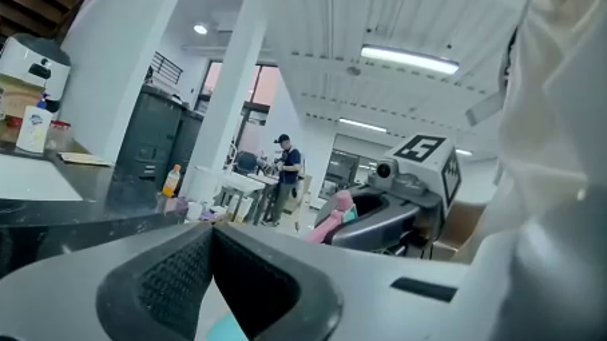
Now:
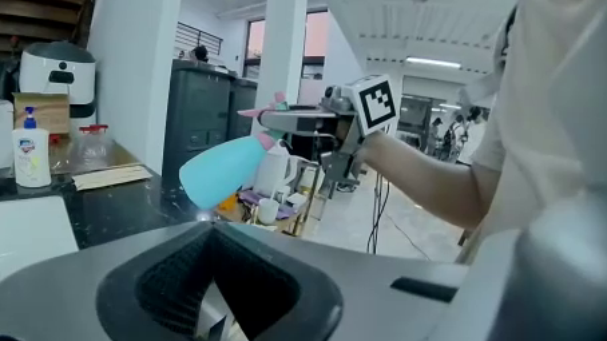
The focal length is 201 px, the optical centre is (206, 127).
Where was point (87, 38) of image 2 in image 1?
[63, 39]
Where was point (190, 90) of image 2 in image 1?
[148, 111]
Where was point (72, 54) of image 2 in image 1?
[54, 53]
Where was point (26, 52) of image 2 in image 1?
[13, 38]
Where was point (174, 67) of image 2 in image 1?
[142, 89]
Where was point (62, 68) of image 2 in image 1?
[42, 64]
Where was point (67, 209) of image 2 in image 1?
[59, 173]
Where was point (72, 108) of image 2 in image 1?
[45, 102]
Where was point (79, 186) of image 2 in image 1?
[65, 158]
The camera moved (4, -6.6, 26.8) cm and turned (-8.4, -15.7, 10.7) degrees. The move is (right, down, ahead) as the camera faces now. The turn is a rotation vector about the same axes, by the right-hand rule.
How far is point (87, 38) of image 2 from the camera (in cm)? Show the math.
Same point in image 1: (63, 39)
Lens distortion: too large to triangulate
Depth by eye ≈ 204.7 cm
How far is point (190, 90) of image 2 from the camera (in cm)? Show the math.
Same point in image 1: (148, 111)
Lens distortion: small
Without the rotation = (148, 111) rotated by (8.4, 15.7, -10.7) degrees = (199, 88)
Shift in x = 199 − 190 = 9 px, too small to triangulate
Depth by eye ≈ 122.0 cm
